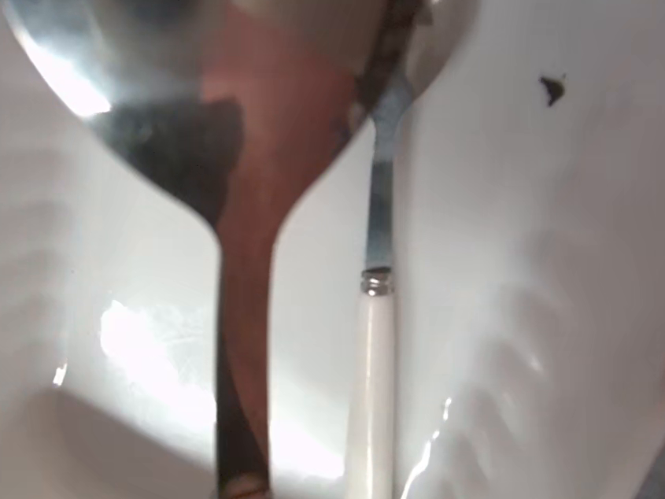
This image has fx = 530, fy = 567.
Find the depth of the small spoon at 370,401. (in cm)
16.9

Find the depth of the point at 44,423. (in cm)
17.9

Find the depth of the point at 403,320. (in cm)
16.7

Find the depth of the point at 198,421. (in cm)
17.8

